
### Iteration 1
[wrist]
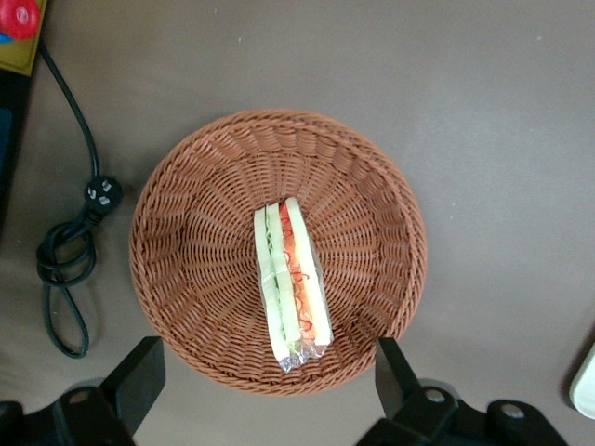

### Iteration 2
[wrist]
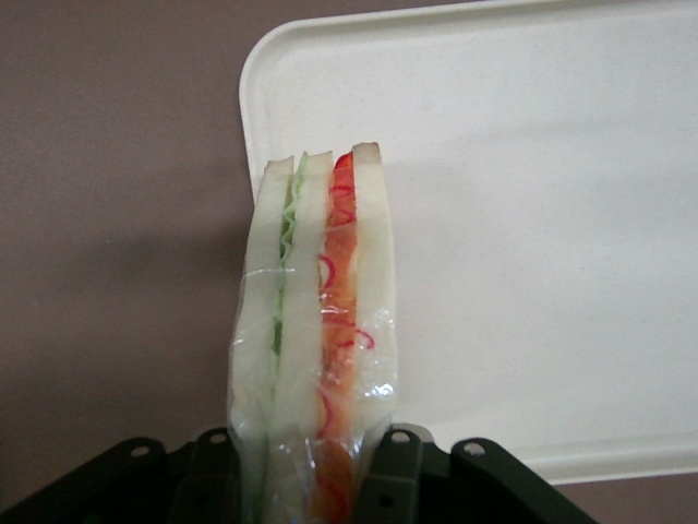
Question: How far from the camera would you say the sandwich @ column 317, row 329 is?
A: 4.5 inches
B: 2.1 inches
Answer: A

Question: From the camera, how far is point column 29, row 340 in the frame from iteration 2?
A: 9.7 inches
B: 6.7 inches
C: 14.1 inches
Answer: A

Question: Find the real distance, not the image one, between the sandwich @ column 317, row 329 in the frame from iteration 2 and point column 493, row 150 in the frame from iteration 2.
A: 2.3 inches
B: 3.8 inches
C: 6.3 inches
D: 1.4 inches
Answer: C

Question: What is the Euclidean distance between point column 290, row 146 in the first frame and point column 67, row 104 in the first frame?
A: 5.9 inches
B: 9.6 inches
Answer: B

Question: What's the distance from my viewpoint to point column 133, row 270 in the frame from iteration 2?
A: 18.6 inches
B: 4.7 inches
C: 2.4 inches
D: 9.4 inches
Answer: D

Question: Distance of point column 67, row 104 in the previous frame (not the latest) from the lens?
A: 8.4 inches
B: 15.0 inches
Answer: B

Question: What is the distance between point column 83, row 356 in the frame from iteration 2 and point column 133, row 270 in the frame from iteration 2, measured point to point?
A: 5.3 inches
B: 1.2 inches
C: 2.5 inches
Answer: C

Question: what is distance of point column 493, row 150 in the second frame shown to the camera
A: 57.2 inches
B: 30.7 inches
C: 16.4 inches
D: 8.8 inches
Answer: D

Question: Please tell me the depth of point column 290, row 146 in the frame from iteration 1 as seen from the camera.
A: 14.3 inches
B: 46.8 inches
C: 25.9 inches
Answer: A

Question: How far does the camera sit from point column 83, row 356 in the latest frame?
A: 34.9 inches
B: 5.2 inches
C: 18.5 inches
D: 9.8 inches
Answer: D

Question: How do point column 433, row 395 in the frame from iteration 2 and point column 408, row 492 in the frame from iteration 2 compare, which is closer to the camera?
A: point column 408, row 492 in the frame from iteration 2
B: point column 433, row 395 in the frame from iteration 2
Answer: A

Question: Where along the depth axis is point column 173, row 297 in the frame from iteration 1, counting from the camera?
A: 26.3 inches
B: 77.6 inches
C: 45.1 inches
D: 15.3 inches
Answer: D

